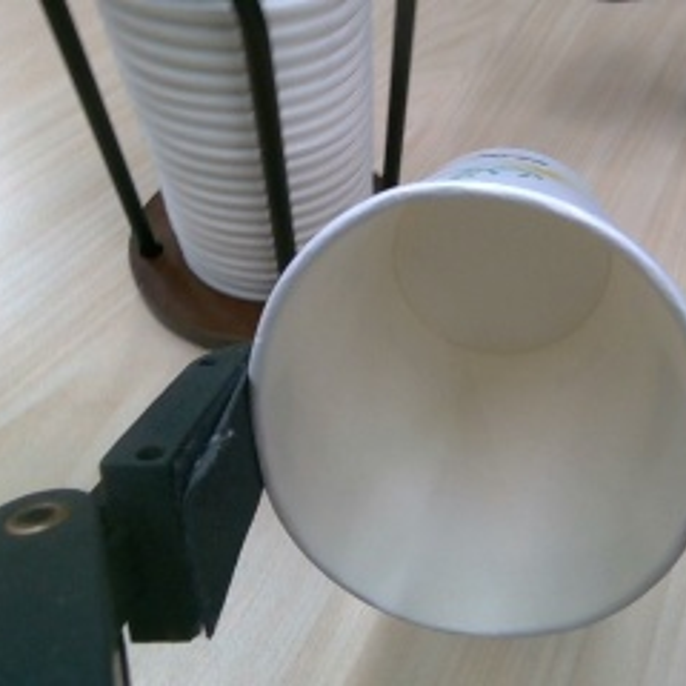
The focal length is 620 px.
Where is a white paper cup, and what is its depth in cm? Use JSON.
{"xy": [490, 398], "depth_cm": 13.4}
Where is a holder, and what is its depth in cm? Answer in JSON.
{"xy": [212, 318], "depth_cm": 21.2}
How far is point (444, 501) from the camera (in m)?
0.103
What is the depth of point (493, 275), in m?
0.141
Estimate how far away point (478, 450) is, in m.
0.117
